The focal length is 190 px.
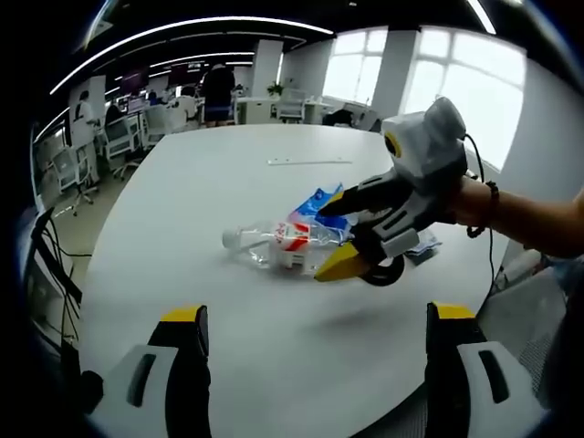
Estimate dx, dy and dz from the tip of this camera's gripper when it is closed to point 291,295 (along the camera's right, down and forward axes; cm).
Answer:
(-2.3, 3.6, 10.6)

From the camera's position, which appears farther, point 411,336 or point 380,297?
point 380,297

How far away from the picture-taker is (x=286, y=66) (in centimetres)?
441.3

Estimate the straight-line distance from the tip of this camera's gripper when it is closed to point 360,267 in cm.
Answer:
6.4

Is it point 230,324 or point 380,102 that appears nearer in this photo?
point 230,324

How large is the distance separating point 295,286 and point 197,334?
0.583 ft

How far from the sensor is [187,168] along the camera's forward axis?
1.483 feet

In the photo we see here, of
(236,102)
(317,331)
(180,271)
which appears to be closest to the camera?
(317,331)

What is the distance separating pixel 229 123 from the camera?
2.417 meters

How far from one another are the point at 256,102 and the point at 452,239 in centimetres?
313.9

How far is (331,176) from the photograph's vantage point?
515 millimetres

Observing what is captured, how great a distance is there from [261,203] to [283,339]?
0.847 ft

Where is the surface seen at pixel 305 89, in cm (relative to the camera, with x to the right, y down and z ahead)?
(-19.1, -373.8, 437.8)

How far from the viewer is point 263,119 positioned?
107.49 inches

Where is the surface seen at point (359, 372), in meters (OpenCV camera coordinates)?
(0.052, 0.160, 0.161)

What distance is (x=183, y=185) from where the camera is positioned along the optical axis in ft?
1.249

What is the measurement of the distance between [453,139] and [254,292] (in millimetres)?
266

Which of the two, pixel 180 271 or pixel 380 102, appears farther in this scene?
pixel 380 102

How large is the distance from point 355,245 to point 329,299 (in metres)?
0.101

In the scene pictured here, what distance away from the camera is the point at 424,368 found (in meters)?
0.160

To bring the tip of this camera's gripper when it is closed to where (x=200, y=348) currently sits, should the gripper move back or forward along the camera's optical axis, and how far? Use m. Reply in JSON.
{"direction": "back", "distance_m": 0.061}

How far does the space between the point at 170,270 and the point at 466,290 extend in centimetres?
50.1

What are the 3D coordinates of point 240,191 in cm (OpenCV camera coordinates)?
(-15.4, -7.4, 39.2)

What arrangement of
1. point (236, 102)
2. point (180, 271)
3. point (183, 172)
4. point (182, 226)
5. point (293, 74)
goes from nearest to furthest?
point (180, 271) < point (182, 226) < point (183, 172) < point (236, 102) < point (293, 74)

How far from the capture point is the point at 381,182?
0.702 ft

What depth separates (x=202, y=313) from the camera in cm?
8.8

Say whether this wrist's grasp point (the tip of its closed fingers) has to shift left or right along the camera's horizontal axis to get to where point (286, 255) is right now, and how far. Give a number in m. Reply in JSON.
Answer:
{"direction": "left", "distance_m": 0.028}
